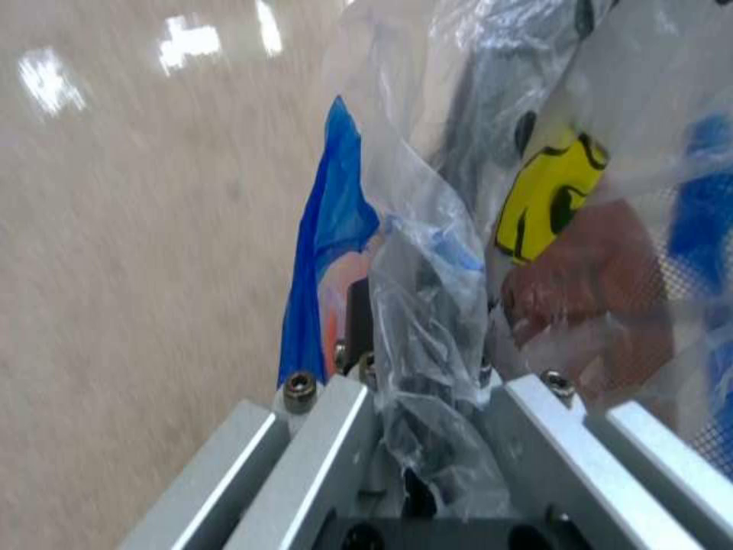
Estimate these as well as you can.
Operator: Taking the point at 542,235 as the reference, how far behind it is the point at 94,438 in depth? Answer in cm. A rough figure will do. Number only.
Robot: 17
Operator: Which of these is closer to the viewer: the point at 582,138 or the point at 109,468?
Robot: point at 582,138
Operator: depth of the point at 234,353
Answer in cm. A rough figure will do. Number only.
Robot: 37
